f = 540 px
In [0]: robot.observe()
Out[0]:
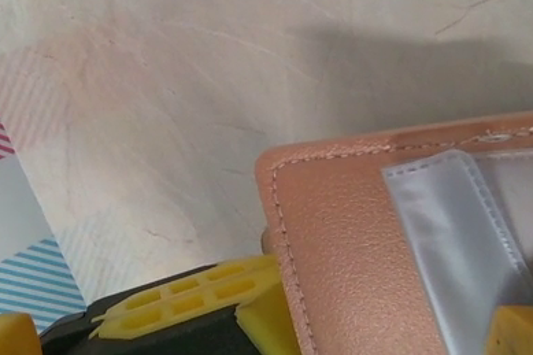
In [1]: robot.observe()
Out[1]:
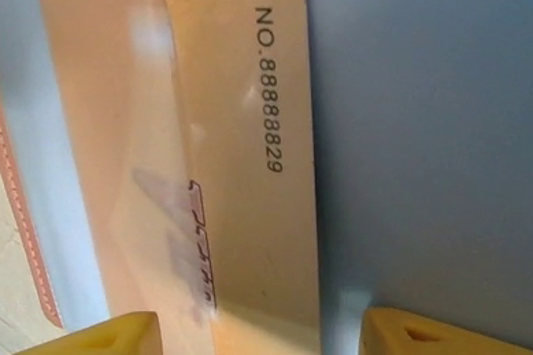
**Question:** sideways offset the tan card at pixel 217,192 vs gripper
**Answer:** 8 mm to the left.

